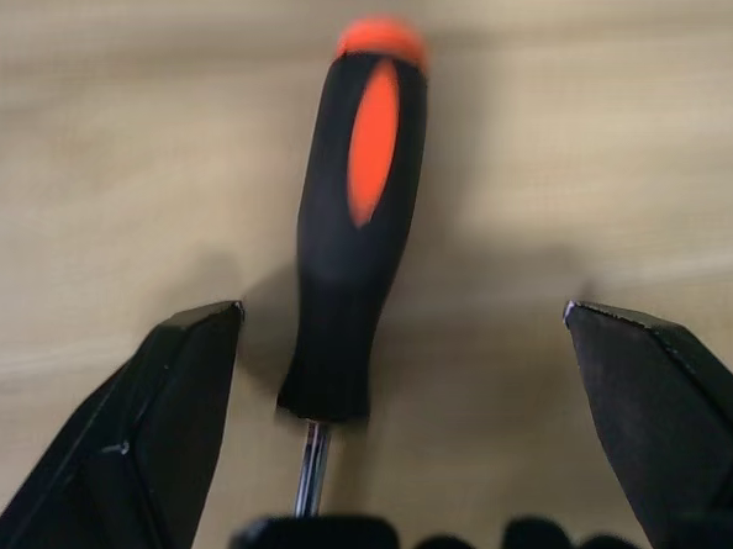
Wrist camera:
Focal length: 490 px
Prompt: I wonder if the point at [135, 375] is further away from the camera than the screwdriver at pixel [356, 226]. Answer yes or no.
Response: No

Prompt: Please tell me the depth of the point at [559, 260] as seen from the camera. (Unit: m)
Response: Around 0.114 metres

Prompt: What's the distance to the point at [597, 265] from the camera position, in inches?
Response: Around 4.5 inches

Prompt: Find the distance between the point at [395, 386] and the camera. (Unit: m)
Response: Around 0.106 metres

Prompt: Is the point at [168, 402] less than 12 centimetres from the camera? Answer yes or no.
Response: Yes

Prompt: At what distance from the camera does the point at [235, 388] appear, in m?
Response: Around 0.106 metres

